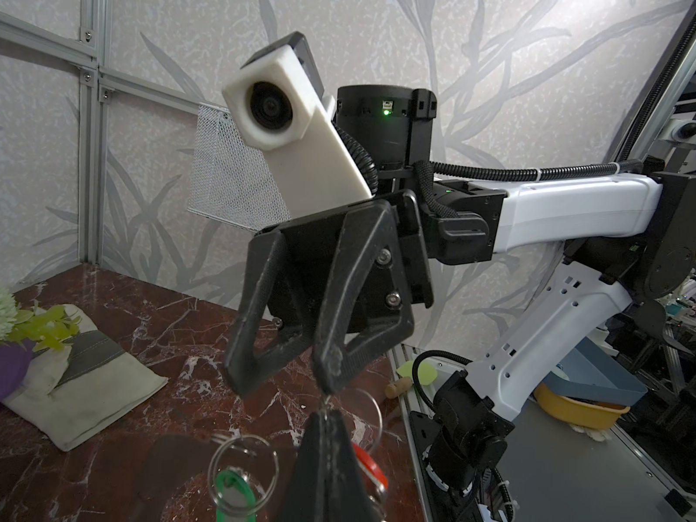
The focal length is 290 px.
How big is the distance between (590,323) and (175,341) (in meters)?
0.60

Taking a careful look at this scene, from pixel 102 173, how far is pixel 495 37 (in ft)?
2.74

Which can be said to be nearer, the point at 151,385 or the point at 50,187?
the point at 151,385

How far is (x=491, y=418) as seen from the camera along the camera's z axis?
376 millimetres

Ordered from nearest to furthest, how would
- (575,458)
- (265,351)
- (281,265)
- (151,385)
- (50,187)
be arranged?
(265,351) < (281,265) < (151,385) < (50,187) < (575,458)

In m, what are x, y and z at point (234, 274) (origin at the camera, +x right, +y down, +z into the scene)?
(-0.275, 0.031, 0.687)

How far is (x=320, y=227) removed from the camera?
157 mm

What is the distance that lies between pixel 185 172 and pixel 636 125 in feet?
2.95

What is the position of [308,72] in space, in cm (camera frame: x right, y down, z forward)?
(-1.8, -7.9, 13.1)

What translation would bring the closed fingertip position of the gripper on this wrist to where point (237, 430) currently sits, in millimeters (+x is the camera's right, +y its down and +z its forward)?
(-147, 170, 303)

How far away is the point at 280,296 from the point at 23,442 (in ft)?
1.26

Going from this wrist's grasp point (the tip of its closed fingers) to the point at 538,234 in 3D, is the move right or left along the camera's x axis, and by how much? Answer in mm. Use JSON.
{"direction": "right", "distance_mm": 181}

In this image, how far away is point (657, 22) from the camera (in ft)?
1.84

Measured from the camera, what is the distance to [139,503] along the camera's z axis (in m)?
0.29

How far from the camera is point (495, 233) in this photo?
0.26 meters

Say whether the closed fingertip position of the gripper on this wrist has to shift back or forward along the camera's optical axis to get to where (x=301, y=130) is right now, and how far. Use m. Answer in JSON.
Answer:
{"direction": "forward", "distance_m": 0.045}

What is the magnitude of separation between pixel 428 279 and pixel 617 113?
0.70m

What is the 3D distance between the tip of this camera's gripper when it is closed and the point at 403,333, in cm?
6.7

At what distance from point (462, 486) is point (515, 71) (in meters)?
0.66

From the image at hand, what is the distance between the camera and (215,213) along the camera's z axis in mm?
534

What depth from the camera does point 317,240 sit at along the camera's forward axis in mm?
160

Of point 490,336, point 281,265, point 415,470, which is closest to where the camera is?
point 281,265

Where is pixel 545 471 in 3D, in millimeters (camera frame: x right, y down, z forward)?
(338, 341, 536)

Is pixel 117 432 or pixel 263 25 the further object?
pixel 263 25

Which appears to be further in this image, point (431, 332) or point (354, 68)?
point (431, 332)

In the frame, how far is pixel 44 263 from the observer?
1.800 ft

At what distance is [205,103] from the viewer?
0.54 meters
